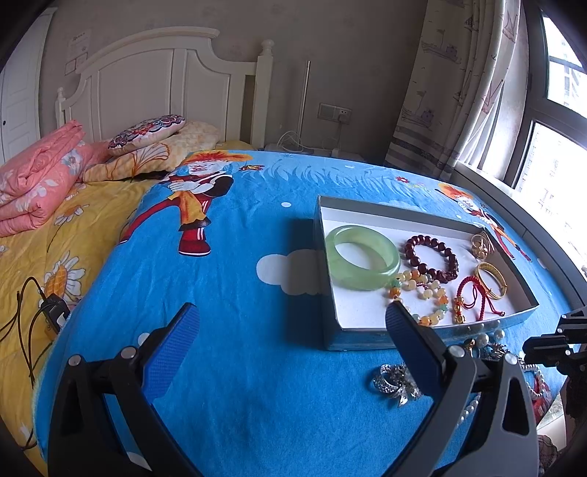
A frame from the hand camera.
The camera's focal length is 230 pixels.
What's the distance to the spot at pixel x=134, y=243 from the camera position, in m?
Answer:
0.199 meters
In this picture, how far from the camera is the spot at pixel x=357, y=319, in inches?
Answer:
6.5 inches
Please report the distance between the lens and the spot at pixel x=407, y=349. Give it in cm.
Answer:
8.1 centimeters
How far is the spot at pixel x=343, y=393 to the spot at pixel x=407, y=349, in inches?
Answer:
2.6 inches
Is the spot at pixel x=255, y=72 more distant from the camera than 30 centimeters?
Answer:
Yes
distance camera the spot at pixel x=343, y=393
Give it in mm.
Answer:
120 millimeters
